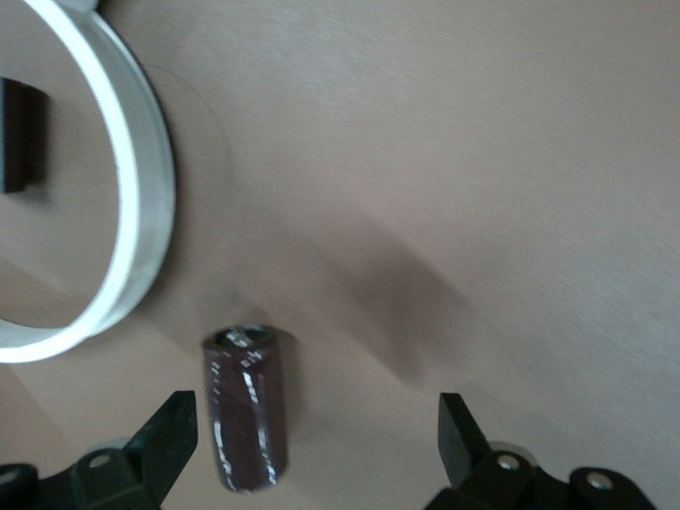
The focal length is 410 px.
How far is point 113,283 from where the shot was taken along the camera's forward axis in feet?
0.50

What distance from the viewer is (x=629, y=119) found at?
133 mm

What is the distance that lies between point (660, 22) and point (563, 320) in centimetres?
10.0

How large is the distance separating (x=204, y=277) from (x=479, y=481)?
12.8 centimetres

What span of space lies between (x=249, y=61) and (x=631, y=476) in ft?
0.71

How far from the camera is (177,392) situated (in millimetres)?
145

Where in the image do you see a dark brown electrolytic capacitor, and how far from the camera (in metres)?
(248, 409), 0.155 metres

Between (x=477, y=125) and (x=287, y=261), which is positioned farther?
(x=287, y=261)

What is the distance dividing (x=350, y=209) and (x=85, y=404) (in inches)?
6.51

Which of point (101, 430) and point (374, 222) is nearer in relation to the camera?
point (374, 222)

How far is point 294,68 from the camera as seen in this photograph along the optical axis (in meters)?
0.15

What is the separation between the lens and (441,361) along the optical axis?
0.534 ft

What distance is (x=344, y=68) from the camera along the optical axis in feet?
0.48

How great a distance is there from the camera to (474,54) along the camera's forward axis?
0.451 feet

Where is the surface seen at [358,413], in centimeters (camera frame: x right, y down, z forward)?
(0.6, 6.6, 17.5)

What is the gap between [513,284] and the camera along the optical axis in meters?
0.15

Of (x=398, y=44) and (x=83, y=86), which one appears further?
(x=83, y=86)

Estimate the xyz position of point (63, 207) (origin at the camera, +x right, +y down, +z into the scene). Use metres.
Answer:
(-0.124, -0.023, 0.181)
